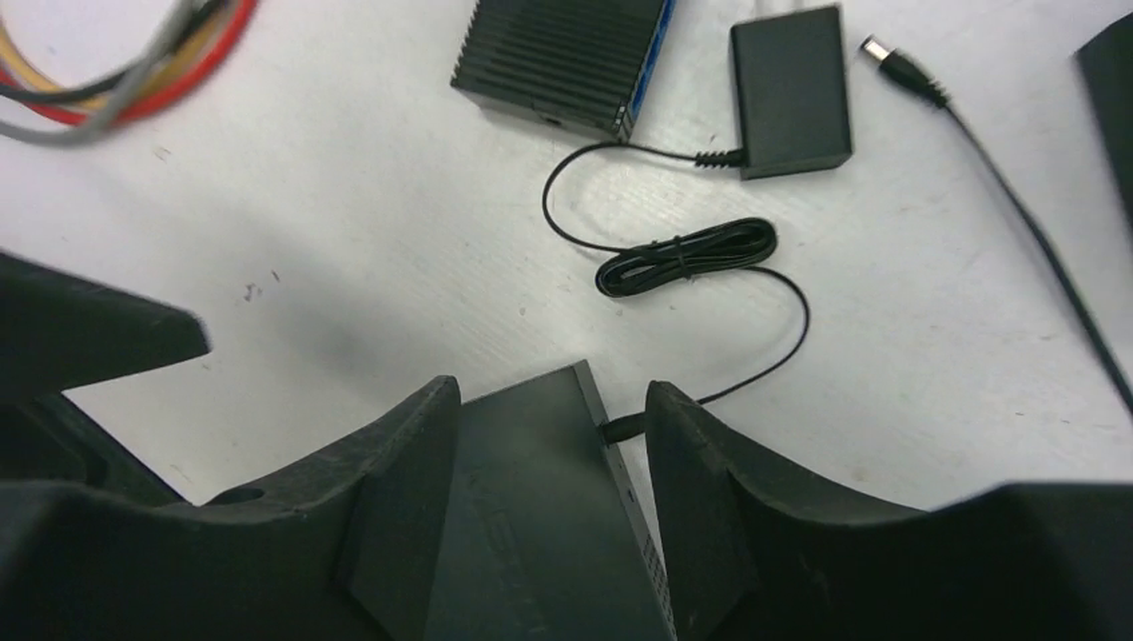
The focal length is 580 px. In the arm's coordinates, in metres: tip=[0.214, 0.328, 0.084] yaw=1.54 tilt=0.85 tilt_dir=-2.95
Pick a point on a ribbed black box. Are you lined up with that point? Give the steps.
Ribbed black box: at (556, 60)
Spot straight below the gripper: (605, 356)
Offset right in the image ≈ -0.013 m
Offset up in the image ≈ 0.107 m
Image right, in the arm's axes = (cos(yaw), sin(yaw)) = (cos(1.54), sin(1.54)) = (0.031, 1.000)
Image up, in the arm's axes = (-sin(yaw), cos(yaw)) = (-1.000, 0.031)
Move = offset right × image right + offset up × image up = -0.013 × (0.031, 1.000) + 0.107 × (-1.000, 0.031) = (-0.107, -0.010) m
New position = tip + move = (0.214, 0.328) + (-0.107, -0.010) = (0.107, 0.318) m
Length of the move = √((-0.107)² + (-0.010)²) = 0.107 m
Lined up (within 0.02 m)? 0.107 ≥ 0.02, so no
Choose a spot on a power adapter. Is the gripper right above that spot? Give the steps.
Power adapter: at (788, 59)
Spot straight below the gripper: (605, 356)
Offset right in the image ≈ 0.065 m
Offset up in the image ≈ 0.103 m
Image right, in the arm's axes = (cos(yaw), sin(yaw)) = (cos(1.54), sin(1.54)) = (0.031, 1.000)
Image up, in the arm's axes = (-sin(yaw), cos(yaw)) = (-1.000, 0.031)
Move = offset right × image right + offset up × image up = 0.065 × (0.031, 1.000) + 0.103 × (-1.000, 0.031) = (-0.101, 0.068) m
New position = tip + move = (0.214, 0.328) + (-0.101, 0.068) = (0.113, 0.396) m
Length of the move = √((-0.101)² + 0.068²) = 0.122 m
Lined up (within 0.02 m)? 0.122 ≥ 0.02, so no
